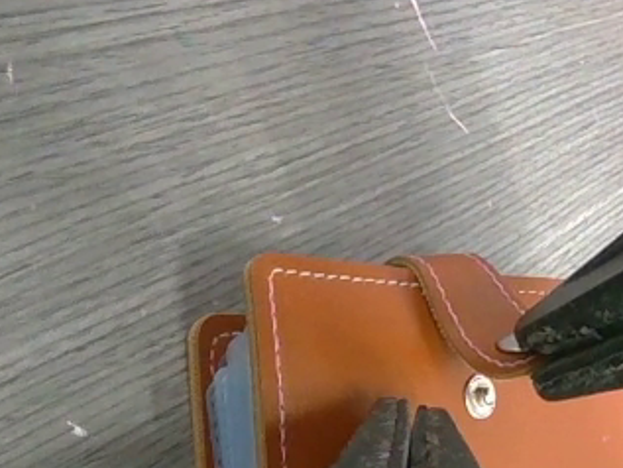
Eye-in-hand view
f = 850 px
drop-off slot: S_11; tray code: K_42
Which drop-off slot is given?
S_11

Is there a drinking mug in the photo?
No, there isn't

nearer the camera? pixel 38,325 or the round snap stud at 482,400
pixel 38,325

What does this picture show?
A brown leather card holder with light stitching lies on a grey wood-grain surface, with dark gripper fingers at its closing strap.

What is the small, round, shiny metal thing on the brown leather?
A snap fastener stud

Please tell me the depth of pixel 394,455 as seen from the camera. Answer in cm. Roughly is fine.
approx. 11cm

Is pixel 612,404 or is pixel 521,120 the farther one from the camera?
pixel 521,120

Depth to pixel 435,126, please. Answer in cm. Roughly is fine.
approx. 21cm

